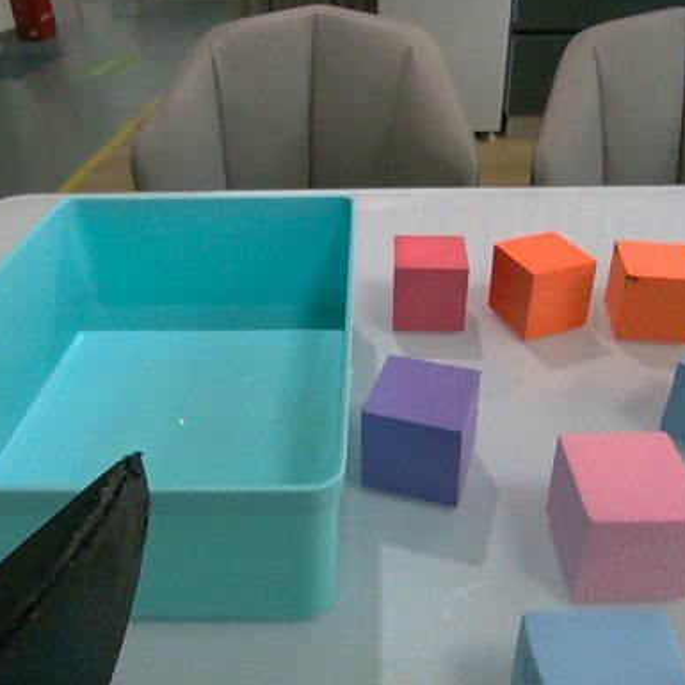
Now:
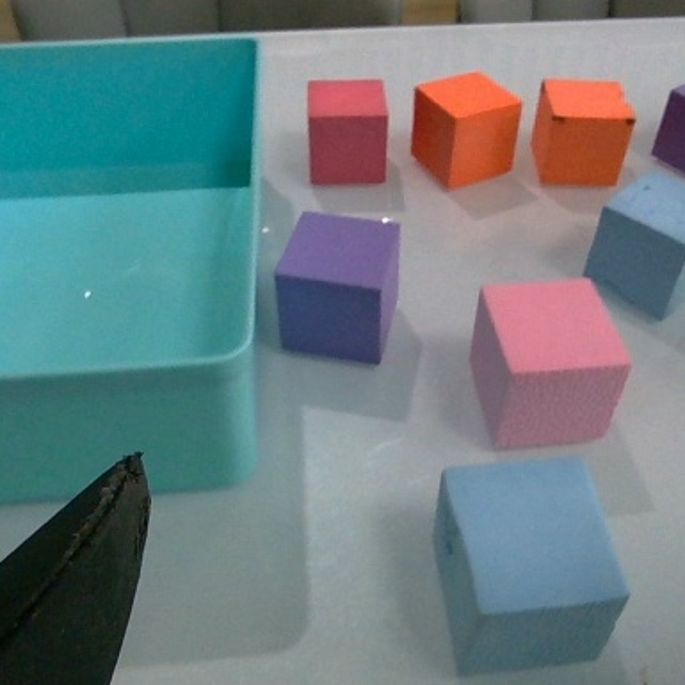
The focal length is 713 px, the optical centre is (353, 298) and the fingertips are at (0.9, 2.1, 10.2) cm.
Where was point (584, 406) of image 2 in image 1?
[664, 562]
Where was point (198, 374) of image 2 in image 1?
[286, 502]
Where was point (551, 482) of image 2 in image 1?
[633, 637]
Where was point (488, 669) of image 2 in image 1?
out of view
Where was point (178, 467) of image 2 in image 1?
[260, 595]
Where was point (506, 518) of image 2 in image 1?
[587, 668]
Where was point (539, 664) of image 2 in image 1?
out of view
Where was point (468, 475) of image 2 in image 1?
[549, 621]
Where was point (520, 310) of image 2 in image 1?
[597, 460]
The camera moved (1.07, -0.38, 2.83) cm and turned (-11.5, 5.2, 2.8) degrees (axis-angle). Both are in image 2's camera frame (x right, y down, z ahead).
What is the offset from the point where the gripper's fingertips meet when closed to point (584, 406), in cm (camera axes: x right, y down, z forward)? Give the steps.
Match in image 1: (664, 562)
Lens distortion: small, but there's too little parallax to triangulate reliably
Depth ≈ 34.8 cm
Right of the camera = (x - centre x) · depth / focal length = (584 - 353) · 34.8 / 713 = 11.3 cm
Down from the camera = (y - centre y) · depth / focal length = (406 - 298) · 34.8 / 713 = 5.3 cm
From the fingertips = (right, down, depth) - fingertips = (11.3, 5.3, 34.8) - (0.9, 2.1, 10.2) = (10.4, 3.2, 24.6) cm
Is that point where the fingertips would close? no
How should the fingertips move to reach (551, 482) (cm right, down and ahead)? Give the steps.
Match in image 1: (633, 637)
Lens distortion: small
With the camera's turn undone = (633, 637) rotated by (11.5, -5.2, -2.8) degrees = (556, 457)
Disparity in y = 457 - 482 = -25 px
Pixels from centre = 457 - 298 = 159 px
Depth = (focal length · move down - pixels from centre · move ahead) / disparity = (713 · (-0.38) - 159 · 2.83) / (-25) = (-270.94 - 449.97) / (-25) = -720.91 / (-25) = 28.8 cm
Right of the camera = (x - centre x) · depth / focal length = (551 - 353) · 28.8 / 713 = 8.0 cm
Down from the camera = (y - centre y) · depth / focal length = (482 - 298) · 28.8 / 713 = 7.4 cm
From the fingertips = (right, down, depth) - fingertips = (8.0, 7.4, 28.8) - (0.9, 2.1, 10.2) = (7.1, 5.3, 18.6) cm
Is that point where the fingertips would close? no
